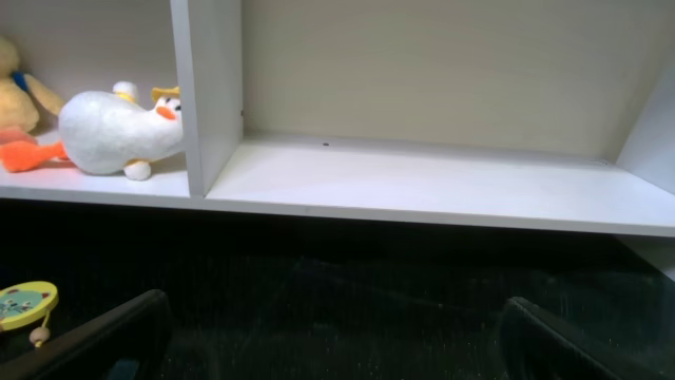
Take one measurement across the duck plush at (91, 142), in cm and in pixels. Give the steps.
Actual size ≈ 7.5 cm
Edges: (89, 172), (95, 91)
Apparent size = sqrt((95 - 89)^2 + (172 - 91)^2) = 81 px
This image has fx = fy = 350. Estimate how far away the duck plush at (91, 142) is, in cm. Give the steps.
Depth = focal length * actual size / apparent size = 350 * 7.5 / 81 = 32.4 cm
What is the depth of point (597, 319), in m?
0.328
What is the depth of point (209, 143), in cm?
31.1
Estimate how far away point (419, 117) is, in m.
0.474
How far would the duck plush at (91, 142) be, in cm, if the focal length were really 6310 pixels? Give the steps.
Depth = focal length * actual size / apparent size = 6310 * 7.5 / 81 = 584.3 cm
